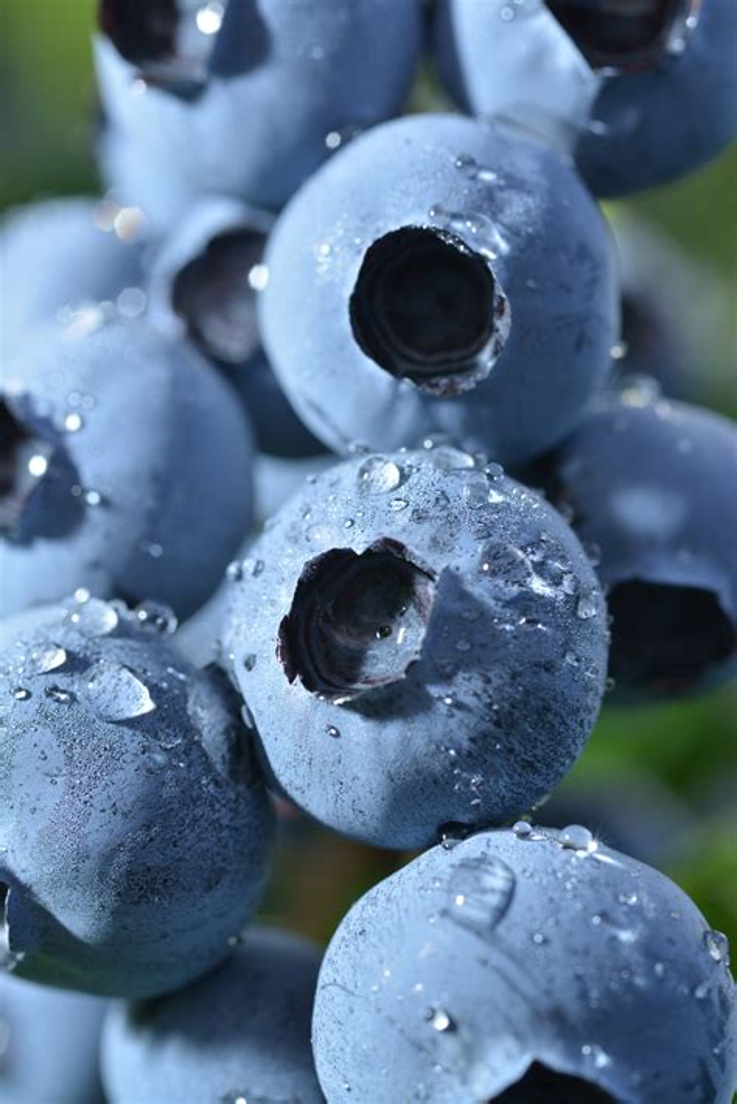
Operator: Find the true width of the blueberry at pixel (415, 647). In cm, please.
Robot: 1.4 centimetres
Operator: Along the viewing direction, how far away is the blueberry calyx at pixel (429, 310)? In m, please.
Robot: 0.080 metres
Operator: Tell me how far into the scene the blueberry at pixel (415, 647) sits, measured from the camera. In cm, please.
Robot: 7.3 centimetres
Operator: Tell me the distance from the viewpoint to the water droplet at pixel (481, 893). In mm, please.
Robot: 71 millimetres
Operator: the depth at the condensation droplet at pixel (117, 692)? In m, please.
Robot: 0.078 metres
